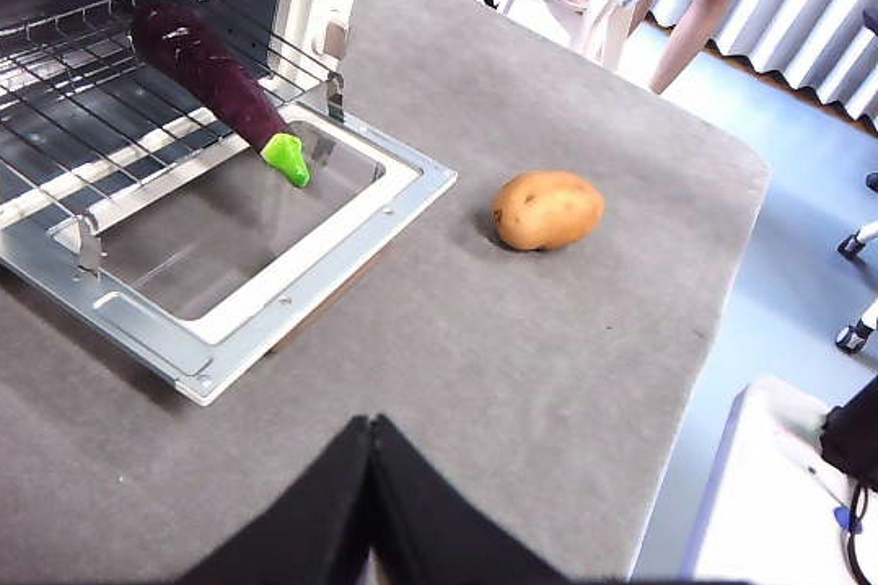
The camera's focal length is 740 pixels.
To swap the eggplant and the potato, which way should someone at the camera slide the eggplant, right or left?
A: right
B: left
=> A
If the potato were knocked directly away from the eggplant, would it slide toward the left or right edge of the picture?
A: left
B: right
=> B
If this photo were turned upside down, which would then appear lower in it: the potato or the eggplant?
A: the eggplant
B: the potato
=> A
